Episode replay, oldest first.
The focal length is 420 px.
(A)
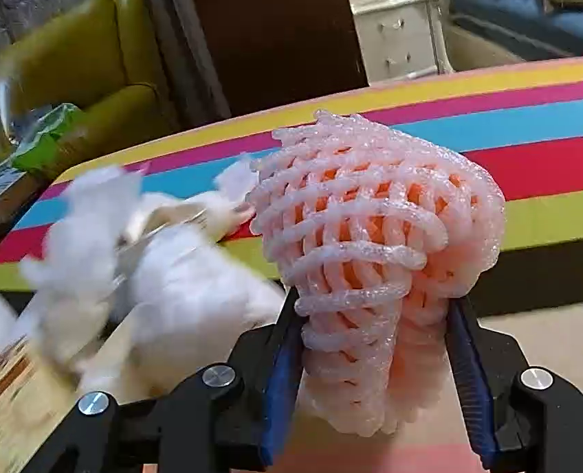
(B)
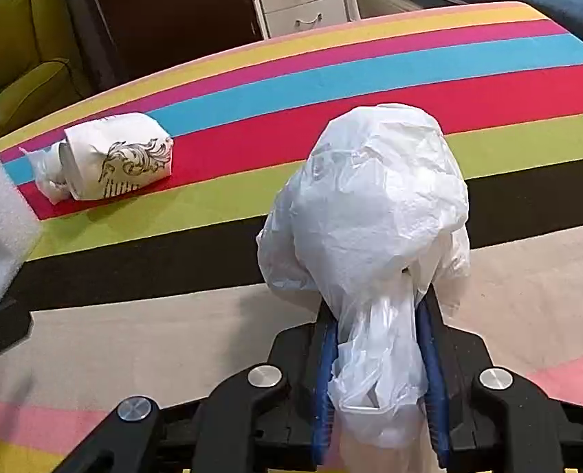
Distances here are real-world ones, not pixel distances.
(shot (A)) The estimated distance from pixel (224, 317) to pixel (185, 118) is 182.4 cm.
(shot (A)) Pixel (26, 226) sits 46.5 cm from the camera.
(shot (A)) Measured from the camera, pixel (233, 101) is 76.9 cm away.
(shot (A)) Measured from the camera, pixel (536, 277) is 17.7 cm away.
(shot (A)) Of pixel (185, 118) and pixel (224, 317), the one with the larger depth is pixel (185, 118).
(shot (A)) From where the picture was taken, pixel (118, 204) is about 21.4 cm away.
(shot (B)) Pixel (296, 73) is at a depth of 33.9 cm.
